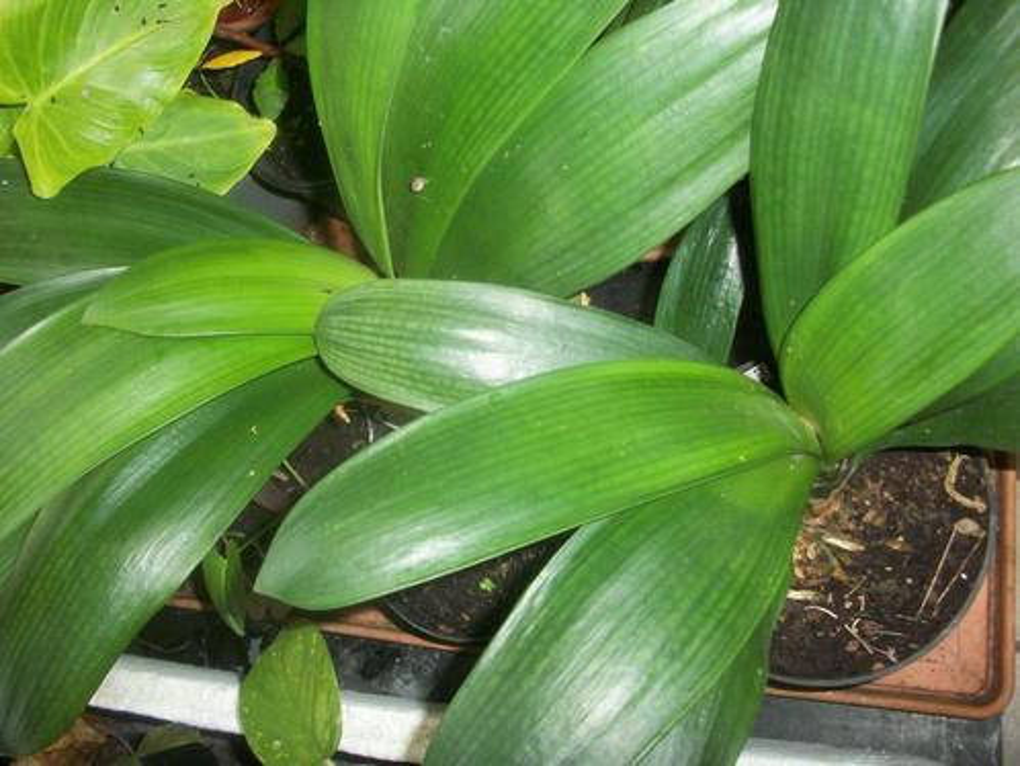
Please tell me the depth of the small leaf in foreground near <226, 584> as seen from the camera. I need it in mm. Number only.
822

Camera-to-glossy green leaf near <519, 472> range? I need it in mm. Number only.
648

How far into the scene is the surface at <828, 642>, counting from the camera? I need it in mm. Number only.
945

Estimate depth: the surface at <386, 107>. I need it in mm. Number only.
746

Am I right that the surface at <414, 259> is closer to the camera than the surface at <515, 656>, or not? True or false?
false

